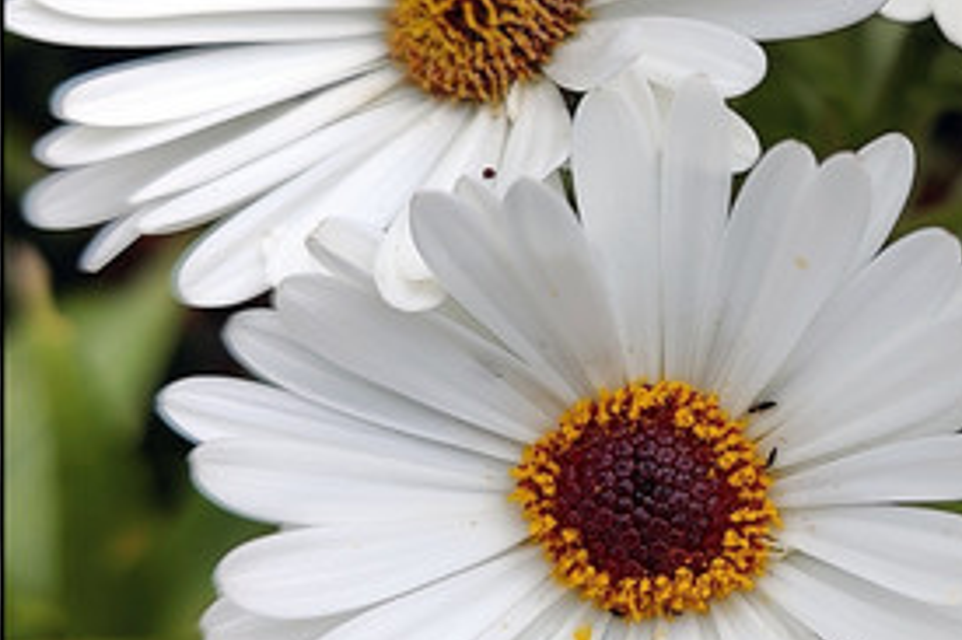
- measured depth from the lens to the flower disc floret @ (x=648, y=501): 18 cm
